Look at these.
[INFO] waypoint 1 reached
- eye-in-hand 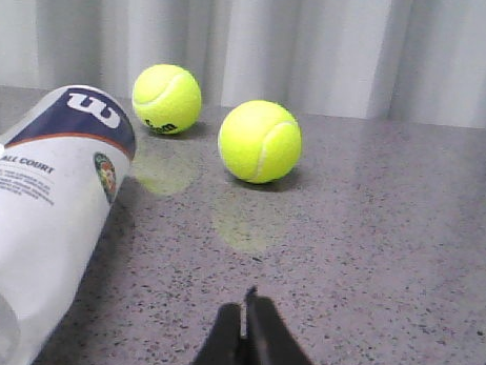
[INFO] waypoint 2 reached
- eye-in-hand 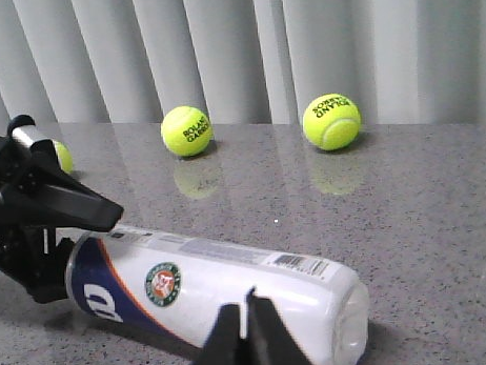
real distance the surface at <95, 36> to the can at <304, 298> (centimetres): 72
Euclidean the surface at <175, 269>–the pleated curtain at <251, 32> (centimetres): 49
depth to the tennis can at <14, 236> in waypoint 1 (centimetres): 20
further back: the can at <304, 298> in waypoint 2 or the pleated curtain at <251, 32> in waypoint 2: pleated curtain
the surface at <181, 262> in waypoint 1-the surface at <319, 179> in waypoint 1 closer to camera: surface at <181, 262> in waypoint 1
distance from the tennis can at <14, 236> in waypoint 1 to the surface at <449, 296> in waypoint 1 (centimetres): 24
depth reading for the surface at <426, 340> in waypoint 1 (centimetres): 26
